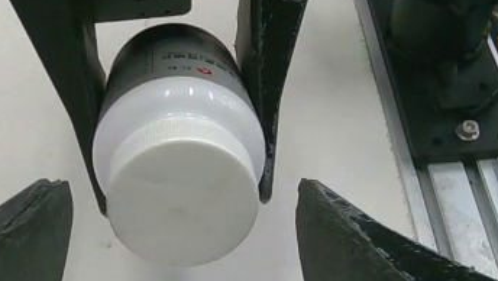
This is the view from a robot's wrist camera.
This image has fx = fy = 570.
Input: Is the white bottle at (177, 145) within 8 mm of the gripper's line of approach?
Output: no
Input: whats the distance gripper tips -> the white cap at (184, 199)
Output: about 0.8 cm
